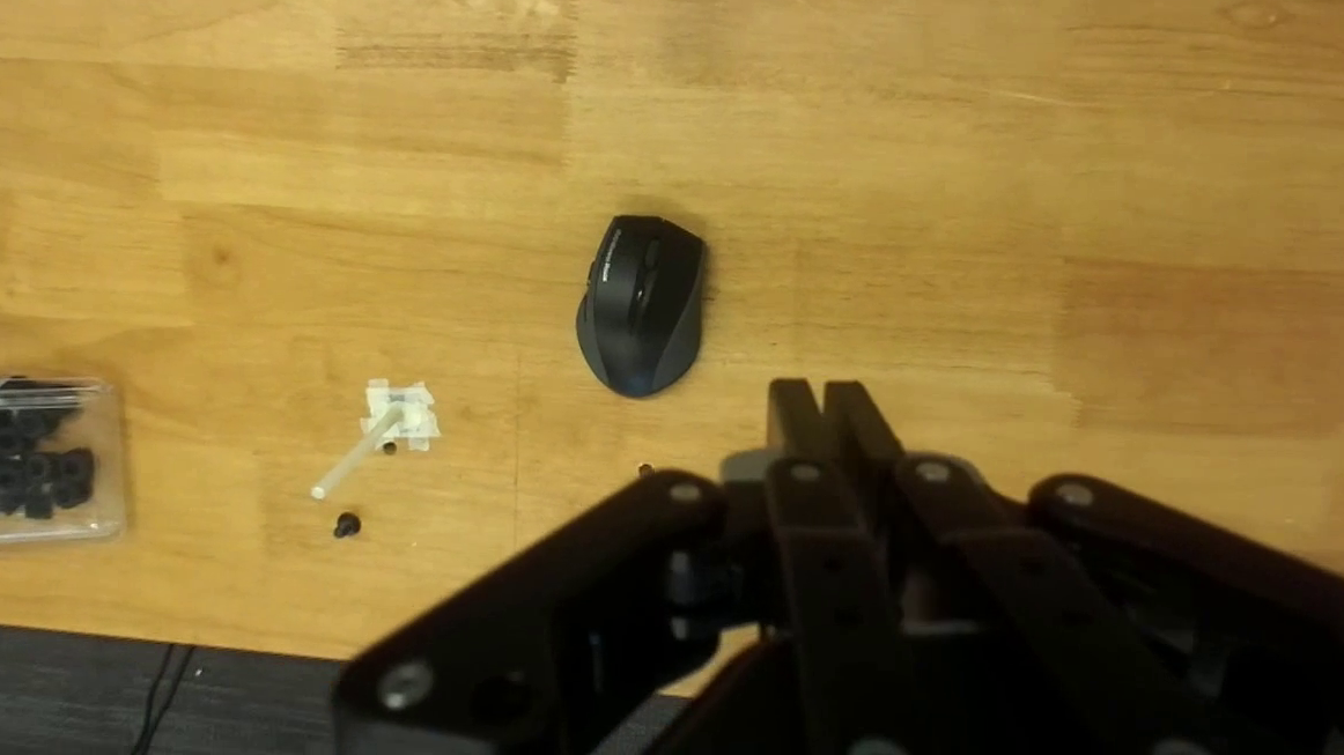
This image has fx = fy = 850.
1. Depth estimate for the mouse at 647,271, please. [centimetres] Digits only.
45.1
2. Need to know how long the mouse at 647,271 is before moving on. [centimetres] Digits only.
10.1
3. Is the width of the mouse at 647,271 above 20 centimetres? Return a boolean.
false
